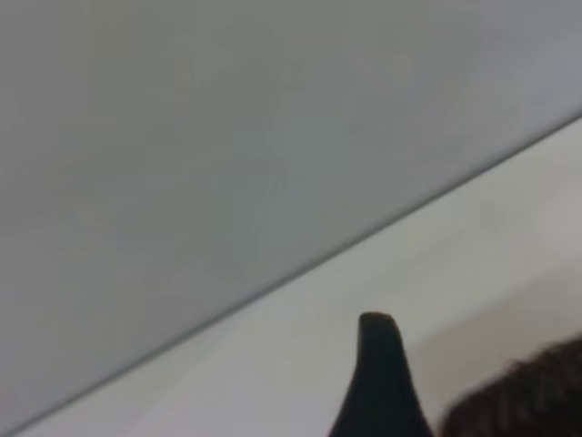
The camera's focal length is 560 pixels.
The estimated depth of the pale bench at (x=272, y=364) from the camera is 25.2 inches.
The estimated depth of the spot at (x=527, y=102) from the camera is 24.9 inches.
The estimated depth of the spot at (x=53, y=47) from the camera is 16.0 inches.
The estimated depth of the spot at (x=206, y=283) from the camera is 25.7 inches.
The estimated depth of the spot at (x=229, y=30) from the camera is 17.3 inches.
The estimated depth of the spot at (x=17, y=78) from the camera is 16.3 inches.
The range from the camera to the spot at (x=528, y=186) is 26.4 inches.
